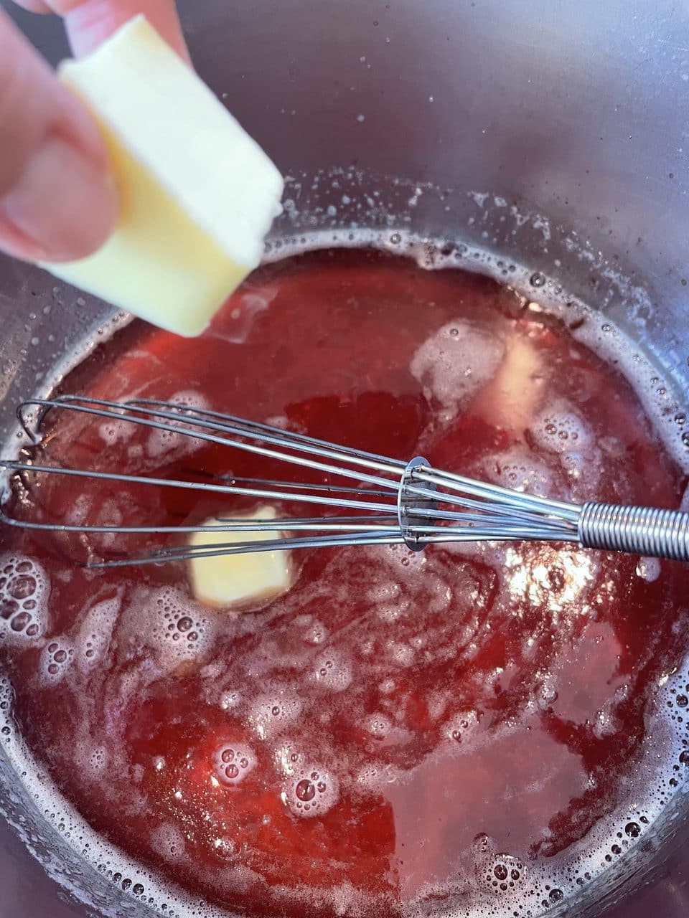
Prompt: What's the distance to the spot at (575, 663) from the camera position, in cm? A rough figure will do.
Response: 25 cm

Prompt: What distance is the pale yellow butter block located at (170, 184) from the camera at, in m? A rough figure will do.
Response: 0.17 m

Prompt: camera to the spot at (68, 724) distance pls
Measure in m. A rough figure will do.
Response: 0.25 m

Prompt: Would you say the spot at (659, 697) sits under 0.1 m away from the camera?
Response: No

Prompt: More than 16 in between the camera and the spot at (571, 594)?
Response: No

